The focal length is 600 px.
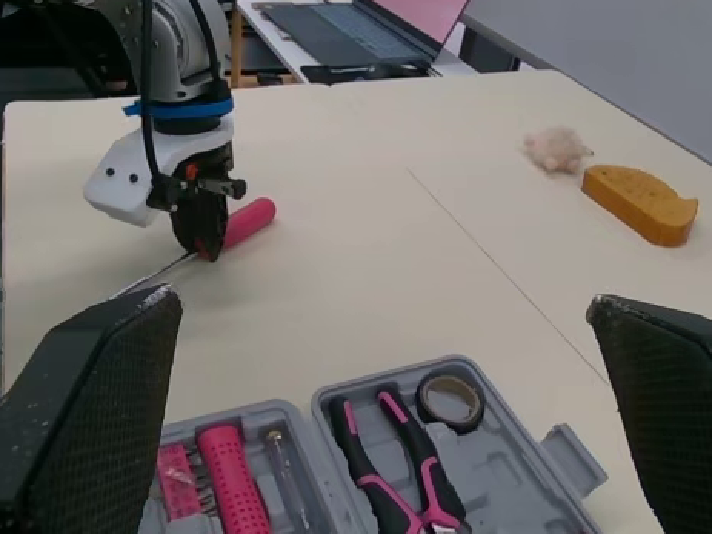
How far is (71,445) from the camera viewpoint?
6.1 cm

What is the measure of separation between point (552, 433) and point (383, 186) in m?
0.33

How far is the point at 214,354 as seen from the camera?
16.14 inches

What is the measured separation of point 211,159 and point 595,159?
506 millimetres

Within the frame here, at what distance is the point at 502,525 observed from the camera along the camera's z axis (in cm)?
32.6

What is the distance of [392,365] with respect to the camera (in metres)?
0.42

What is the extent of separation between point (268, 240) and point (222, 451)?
22.2cm

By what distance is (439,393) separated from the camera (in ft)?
1.30

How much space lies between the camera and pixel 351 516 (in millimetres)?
314

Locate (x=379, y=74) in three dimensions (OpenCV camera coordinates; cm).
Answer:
(4.1, -34.8, 108.1)

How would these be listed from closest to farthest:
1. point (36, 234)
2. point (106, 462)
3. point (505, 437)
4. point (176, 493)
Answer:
point (106, 462) → point (176, 493) → point (505, 437) → point (36, 234)

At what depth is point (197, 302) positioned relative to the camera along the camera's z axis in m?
0.45

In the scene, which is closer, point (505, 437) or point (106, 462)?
point (106, 462)

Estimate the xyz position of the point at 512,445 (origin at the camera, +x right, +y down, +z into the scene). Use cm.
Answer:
(9.6, 10.9, 36.7)

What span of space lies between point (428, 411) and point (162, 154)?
0.785ft

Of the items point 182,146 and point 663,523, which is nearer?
point 663,523

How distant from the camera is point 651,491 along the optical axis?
86mm

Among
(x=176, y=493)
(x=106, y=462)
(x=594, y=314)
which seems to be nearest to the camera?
(x=106, y=462)

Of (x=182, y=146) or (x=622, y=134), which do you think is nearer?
(x=182, y=146)

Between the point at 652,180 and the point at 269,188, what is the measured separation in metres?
0.41

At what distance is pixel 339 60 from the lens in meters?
1.12

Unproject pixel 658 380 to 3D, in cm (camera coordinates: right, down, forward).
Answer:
(4.1, 1.6, 8.2)

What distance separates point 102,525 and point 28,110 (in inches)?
28.41
